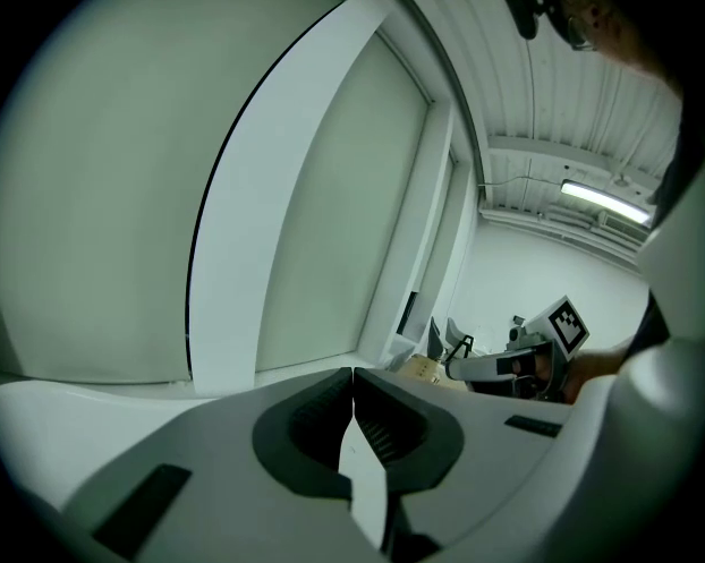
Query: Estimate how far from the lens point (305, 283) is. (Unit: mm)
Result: 796
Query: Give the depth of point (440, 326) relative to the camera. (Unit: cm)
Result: 241.4
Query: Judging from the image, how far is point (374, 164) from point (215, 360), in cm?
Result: 114.4
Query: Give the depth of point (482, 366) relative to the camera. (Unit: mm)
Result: 157
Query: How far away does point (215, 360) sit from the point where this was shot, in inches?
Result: 16.0
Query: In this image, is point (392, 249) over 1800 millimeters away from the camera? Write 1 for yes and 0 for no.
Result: 0
